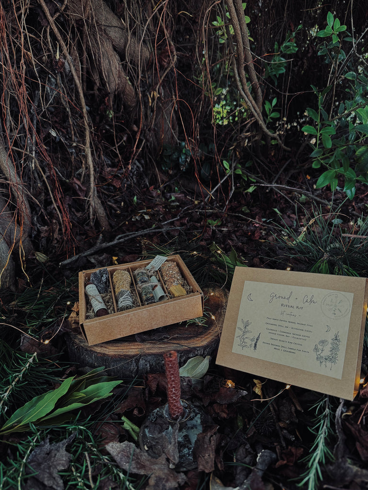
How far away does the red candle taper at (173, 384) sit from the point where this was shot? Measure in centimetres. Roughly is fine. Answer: 50
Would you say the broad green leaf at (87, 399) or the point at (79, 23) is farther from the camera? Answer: point at (79, 23)
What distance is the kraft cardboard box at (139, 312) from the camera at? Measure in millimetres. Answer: 613
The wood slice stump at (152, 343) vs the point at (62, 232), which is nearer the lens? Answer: wood slice stump at (152, 343)
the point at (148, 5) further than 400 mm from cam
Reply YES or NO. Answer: YES.
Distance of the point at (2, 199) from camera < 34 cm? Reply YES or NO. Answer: NO.
